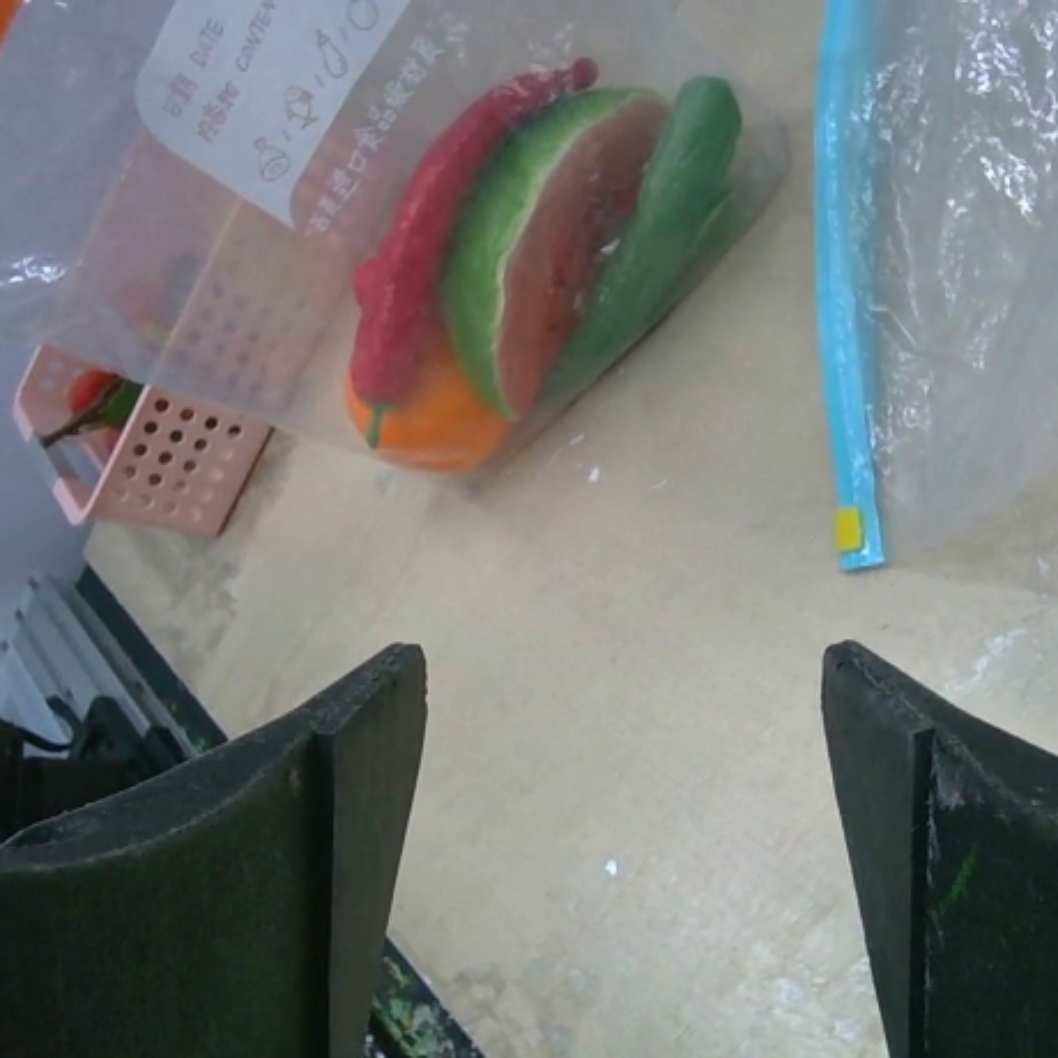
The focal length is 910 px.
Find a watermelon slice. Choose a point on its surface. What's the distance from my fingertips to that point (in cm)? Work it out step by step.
Where the fingertips would meet: at (622, 660), depth: about 15.0 cm
Watermelon slice: at (555, 196), depth: about 33.0 cm
Forward = object depth - fingertip depth = 33.0 - 15.0 = 18.0 cm
Right of the fingertips: about -2.6 cm
Down from the fingertips: about -15.0 cm
Straight-line distance = sqrt(forward^2 + right^2 + down^2) = sqrt(18.0^2 + (-2.6)^2 + (-15.0)^2) = 23.6 cm
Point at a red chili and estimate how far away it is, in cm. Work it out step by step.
Pixel: (396, 281)
Opposite edges: (354, 386), (534, 75)
Size in pixels = sqrt((534 - 354)^2 + (386 - 75)^2) = 359 px
Real size: about 13.5 cm
Distance = focal length * real size / size in pixels = 910 * 13.5 / 359 = 34.2 cm
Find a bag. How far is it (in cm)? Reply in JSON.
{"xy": [1015, 304], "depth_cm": 29.9}
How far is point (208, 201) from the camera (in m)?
0.292
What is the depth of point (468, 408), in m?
0.388
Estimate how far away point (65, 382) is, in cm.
65.6
